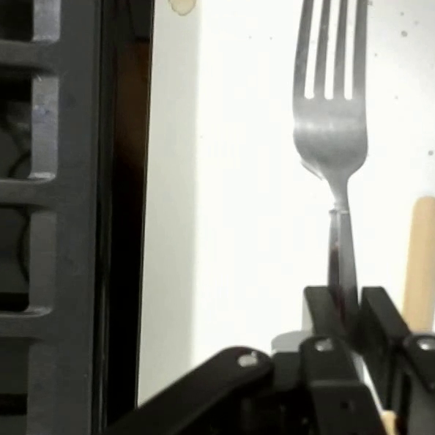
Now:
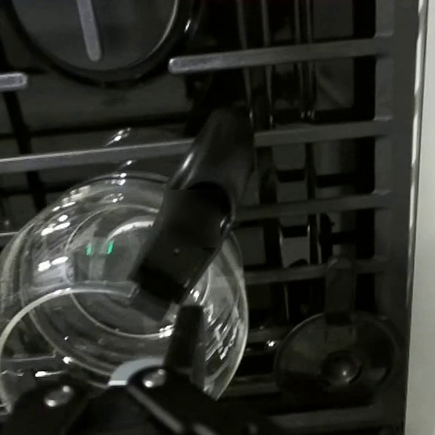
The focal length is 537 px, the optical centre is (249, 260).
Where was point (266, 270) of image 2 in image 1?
out of view
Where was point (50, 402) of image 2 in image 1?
on the gripper
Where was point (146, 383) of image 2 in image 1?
on the gripper
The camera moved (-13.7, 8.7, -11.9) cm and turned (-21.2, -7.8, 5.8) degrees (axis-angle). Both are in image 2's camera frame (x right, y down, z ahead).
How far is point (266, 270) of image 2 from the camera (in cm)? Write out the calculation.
In image 1: out of view, so can't triangulate
Depth by eye ≈ 42.7 cm
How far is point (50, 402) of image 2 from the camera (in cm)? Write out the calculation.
In image 1: it moves with the camera, so can't triangulate
Depth by eye ≈ 10.4 cm
